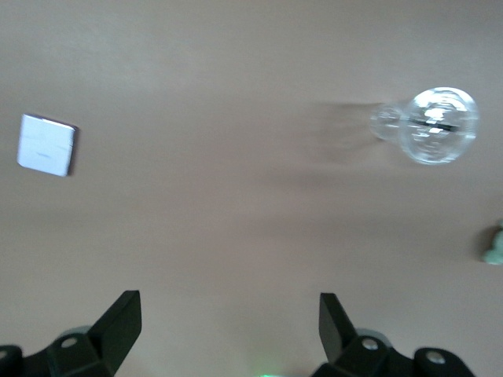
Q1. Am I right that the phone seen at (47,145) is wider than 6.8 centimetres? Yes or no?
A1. yes

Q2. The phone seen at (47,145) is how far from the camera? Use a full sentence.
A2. Judging by eye, the phone seen at (47,145) is 49.9 centimetres from the camera.

